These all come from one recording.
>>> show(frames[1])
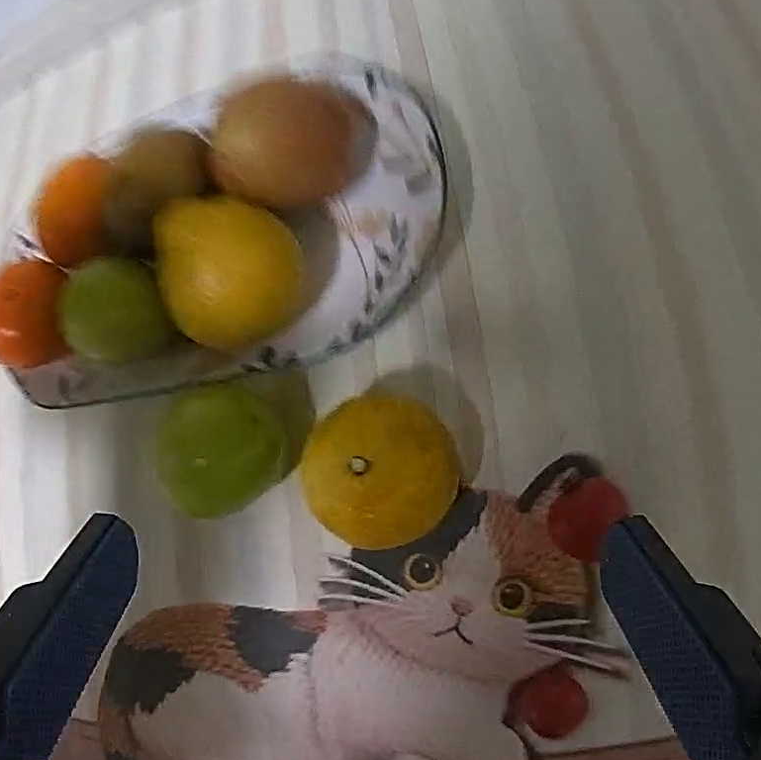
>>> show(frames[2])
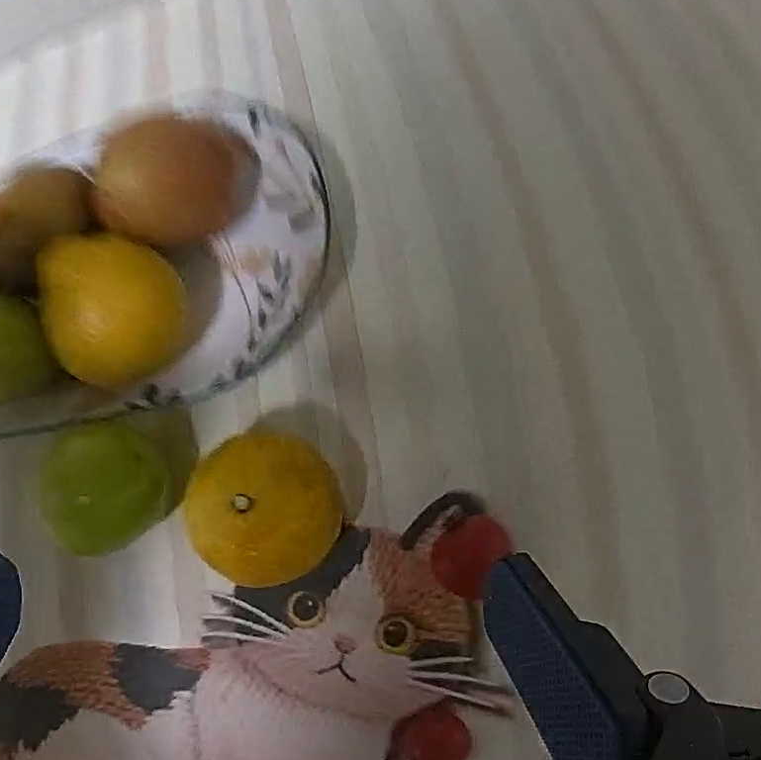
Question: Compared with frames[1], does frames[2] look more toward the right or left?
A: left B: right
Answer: B: right

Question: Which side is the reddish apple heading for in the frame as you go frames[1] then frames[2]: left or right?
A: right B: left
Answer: B: left

